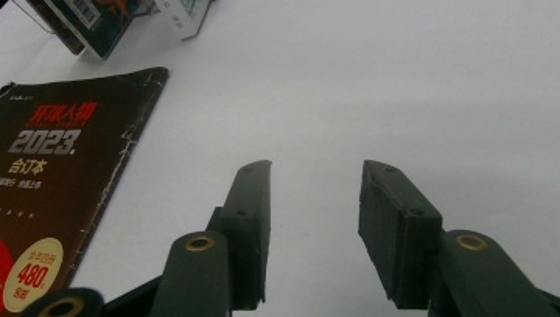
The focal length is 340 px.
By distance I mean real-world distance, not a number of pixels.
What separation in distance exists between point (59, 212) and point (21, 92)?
18.4 centimetres

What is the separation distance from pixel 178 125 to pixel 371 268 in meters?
0.157

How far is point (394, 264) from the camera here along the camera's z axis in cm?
7.5

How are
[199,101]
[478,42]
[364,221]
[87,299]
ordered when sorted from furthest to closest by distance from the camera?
[199,101] > [478,42] > [364,221] > [87,299]

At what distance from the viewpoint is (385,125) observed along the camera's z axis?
0.176m

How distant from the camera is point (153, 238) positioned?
0.622 ft

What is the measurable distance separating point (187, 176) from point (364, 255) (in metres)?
0.115

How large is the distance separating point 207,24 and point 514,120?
23.6cm

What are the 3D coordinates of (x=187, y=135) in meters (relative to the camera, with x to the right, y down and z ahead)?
(-0.061, -0.015, 0.224)

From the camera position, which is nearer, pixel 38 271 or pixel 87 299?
pixel 87 299

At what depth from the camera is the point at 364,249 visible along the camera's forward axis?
147 millimetres

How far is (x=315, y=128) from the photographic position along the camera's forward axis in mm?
191

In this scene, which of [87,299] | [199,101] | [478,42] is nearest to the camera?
[87,299]

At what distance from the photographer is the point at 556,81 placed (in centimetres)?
15.7

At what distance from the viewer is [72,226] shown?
8.39 inches

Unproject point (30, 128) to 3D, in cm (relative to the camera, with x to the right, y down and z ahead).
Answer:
(-21.4, -2.6, 29.3)

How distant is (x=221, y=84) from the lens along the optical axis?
240 millimetres

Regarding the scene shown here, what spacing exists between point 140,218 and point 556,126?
21.7 cm

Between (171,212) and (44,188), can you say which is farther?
(44,188)

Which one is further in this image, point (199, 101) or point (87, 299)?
point (199, 101)

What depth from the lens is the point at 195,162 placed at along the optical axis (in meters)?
0.209

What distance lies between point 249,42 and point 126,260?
16.9 centimetres

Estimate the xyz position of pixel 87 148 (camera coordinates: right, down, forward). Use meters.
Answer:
(-0.140, -0.007, 0.249)
